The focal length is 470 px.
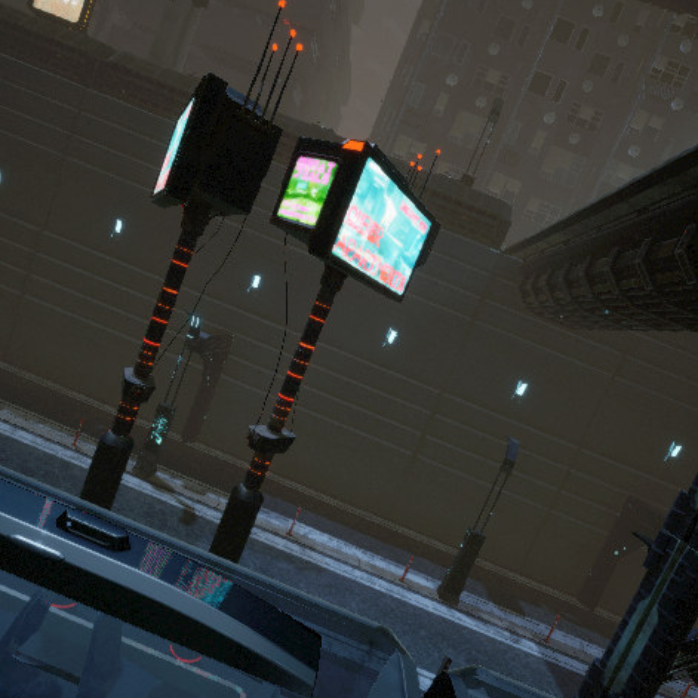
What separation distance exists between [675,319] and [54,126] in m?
22.9

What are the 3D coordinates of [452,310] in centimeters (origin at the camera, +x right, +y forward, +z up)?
(417, 1951, 150)

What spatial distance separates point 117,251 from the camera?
1977cm

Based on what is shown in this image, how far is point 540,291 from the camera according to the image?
55.7 ft

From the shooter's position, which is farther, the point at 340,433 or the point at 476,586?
the point at 340,433

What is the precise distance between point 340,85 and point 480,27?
1521 cm

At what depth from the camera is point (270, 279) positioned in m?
19.6

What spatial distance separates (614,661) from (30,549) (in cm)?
808

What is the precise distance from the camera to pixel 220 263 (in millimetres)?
19671

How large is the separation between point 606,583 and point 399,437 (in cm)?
1004

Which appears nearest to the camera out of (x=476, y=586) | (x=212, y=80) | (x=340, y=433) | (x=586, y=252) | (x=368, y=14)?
(x=212, y=80)

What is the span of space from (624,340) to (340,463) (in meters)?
12.4

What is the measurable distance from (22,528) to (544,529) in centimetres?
2075

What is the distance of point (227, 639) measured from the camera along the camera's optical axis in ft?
9.66

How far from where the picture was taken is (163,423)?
15.4m

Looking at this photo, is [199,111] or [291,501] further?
[291,501]

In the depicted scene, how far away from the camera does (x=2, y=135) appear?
19462 mm

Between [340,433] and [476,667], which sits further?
[340,433]

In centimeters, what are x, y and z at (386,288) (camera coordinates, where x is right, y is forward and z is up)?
(58, 777, 96)

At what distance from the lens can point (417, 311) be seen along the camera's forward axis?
761 inches

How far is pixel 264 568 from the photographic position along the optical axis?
12.8 meters

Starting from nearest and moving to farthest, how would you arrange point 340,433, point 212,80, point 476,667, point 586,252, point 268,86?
1. point 212,80
2. point 476,667
3. point 586,252
4. point 340,433
5. point 268,86

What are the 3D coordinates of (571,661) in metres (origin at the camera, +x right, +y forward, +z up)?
(6.90, 14.51, -9.78)
